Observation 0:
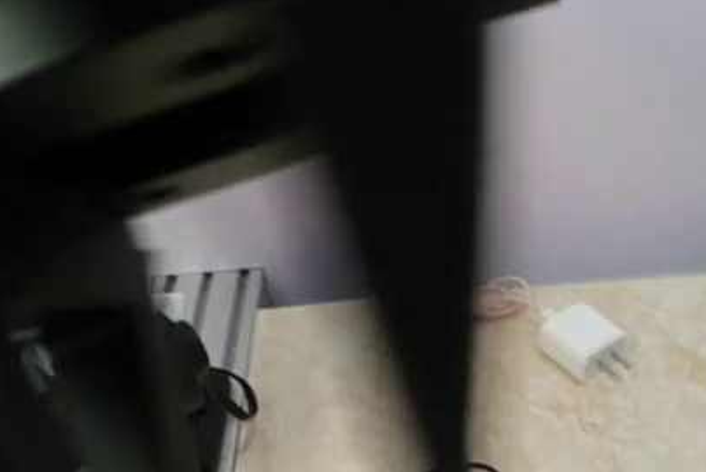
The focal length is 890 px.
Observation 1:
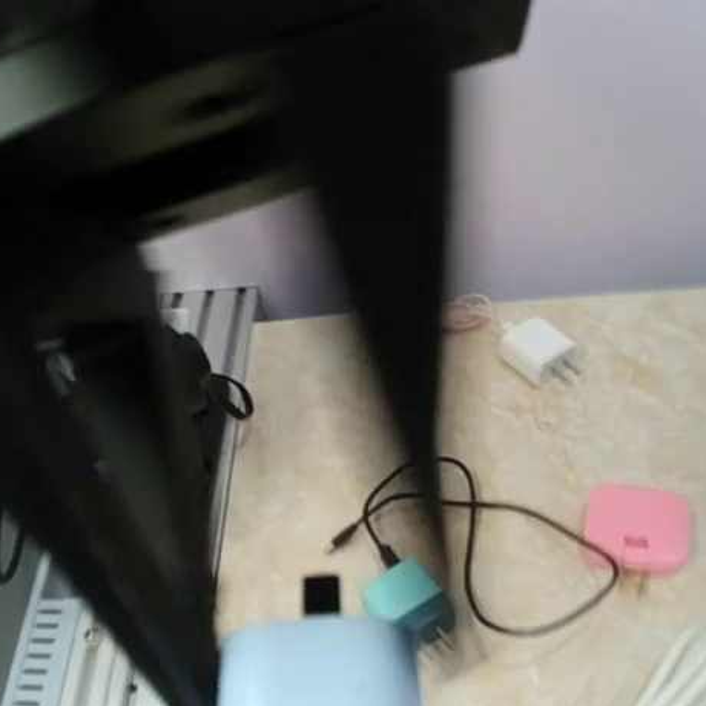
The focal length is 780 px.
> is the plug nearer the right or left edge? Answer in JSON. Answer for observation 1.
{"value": "right"}
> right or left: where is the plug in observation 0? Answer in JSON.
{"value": "right"}
